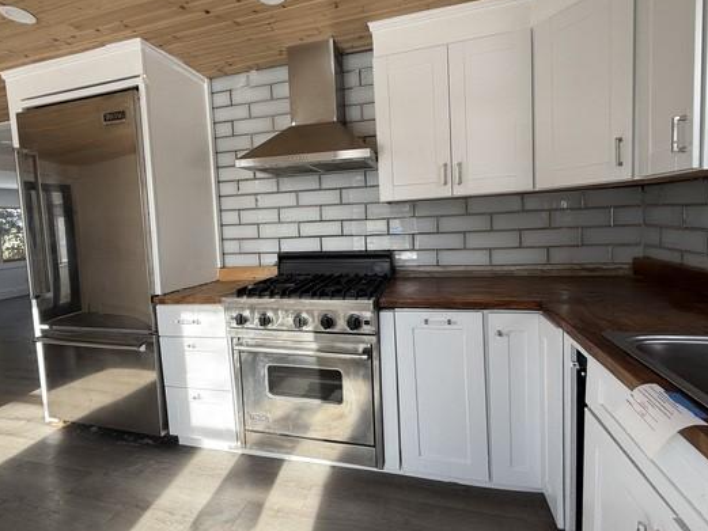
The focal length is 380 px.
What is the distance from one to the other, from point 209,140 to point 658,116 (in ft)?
8.72

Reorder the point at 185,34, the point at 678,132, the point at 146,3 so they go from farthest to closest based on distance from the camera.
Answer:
the point at 185,34
the point at 146,3
the point at 678,132

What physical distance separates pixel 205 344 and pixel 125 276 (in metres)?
0.67

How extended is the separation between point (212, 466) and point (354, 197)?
6.13ft

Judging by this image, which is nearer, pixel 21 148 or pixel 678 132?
pixel 678 132

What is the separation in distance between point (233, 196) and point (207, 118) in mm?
607

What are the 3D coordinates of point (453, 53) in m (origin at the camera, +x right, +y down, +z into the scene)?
(0.54, -1.18, 2.07)

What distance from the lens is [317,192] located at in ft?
8.79

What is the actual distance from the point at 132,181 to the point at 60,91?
857 mm

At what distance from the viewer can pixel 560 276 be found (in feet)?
7.66

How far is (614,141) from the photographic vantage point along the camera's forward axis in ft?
5.50

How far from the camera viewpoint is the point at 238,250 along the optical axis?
292cm

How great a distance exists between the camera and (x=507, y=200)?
239cm

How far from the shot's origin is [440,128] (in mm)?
2141

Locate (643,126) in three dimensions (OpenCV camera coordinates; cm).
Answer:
(115, -56, 153)

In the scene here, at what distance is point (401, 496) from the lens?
6.40 feet

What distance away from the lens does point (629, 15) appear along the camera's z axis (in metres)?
1.56

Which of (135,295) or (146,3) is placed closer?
(146,3)

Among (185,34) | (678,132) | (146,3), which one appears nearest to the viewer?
(678,132)

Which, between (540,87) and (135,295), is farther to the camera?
(135,295)

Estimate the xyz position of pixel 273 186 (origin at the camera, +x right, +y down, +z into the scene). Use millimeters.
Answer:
(-600, -591, 2774)

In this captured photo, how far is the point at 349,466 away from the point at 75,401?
191cm

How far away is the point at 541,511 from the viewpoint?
183cm
